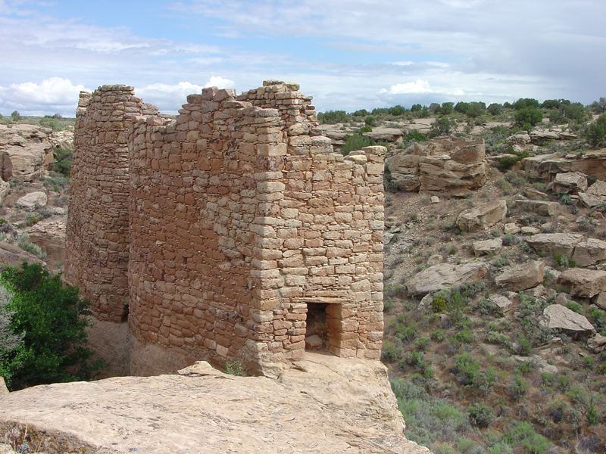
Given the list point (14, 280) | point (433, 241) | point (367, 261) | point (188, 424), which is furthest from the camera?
point (433, 241)

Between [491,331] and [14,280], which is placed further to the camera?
[491,331]

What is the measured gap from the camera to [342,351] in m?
6.29

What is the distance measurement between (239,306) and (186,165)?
2.11 m

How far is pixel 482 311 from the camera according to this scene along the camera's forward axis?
17.0 metres

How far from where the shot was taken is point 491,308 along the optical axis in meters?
16.9

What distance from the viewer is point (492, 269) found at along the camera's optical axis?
61.2ft

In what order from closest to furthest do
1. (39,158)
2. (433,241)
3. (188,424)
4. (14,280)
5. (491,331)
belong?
(188,424) → (14,280) → (491,331) → (433,241) → (39,158)

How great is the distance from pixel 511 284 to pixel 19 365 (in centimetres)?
1546

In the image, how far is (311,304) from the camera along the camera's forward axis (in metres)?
6.52

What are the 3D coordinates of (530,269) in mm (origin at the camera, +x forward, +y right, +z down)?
(17312, 7926, 1490)

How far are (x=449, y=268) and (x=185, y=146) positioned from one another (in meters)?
14.8

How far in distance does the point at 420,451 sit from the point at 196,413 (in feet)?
6.21

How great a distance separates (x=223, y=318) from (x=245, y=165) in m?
1.99

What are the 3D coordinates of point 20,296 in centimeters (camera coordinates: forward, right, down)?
(789, -448, 110)

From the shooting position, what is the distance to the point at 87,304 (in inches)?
350

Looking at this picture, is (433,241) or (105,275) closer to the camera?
(105,275)

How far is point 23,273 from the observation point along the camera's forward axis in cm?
912

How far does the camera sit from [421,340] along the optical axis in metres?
16.5

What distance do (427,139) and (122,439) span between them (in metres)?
33.1

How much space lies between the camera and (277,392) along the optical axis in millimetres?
5227

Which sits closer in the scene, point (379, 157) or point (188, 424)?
point (188, 424)

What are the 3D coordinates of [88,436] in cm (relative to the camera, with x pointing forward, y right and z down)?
(328, -142, 138)
